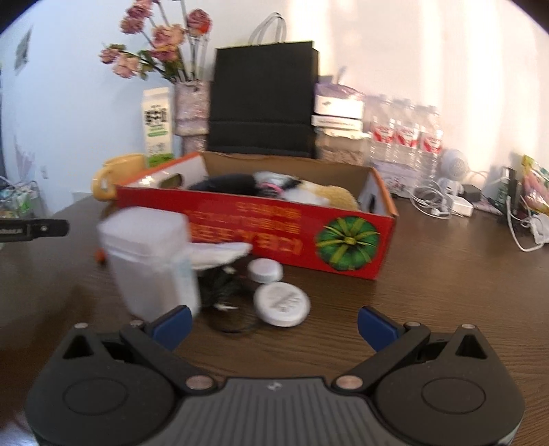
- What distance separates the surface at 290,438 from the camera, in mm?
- approx. 39 millimeters
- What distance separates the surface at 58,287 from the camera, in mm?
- approx. 208 millimeters
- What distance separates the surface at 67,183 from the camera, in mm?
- approx. 1024 millimeters
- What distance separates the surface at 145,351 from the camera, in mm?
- approx. 65 millimeters
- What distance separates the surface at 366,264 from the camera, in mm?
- approx. 241 millimeters
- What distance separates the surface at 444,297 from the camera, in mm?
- approx. 225 millimeters
